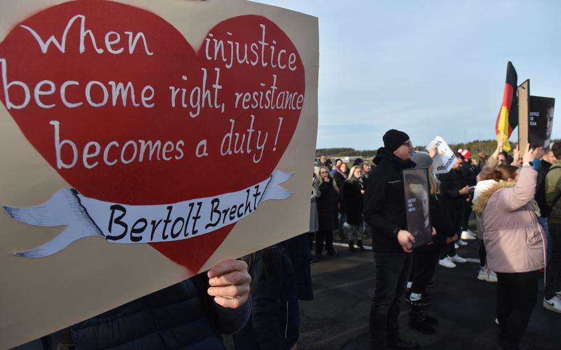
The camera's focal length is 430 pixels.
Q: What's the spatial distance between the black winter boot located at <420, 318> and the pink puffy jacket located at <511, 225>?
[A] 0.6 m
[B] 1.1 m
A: [B]
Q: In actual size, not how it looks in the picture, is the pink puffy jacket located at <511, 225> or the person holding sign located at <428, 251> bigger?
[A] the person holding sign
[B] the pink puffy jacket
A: [A]
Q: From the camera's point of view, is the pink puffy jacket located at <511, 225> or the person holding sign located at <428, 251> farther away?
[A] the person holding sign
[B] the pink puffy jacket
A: [A]
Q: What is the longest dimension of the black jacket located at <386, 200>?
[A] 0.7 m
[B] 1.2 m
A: [A]
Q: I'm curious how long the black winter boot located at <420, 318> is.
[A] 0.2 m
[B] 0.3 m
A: [B]
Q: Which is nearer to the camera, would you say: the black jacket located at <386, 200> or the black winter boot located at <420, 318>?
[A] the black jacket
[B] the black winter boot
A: [A]
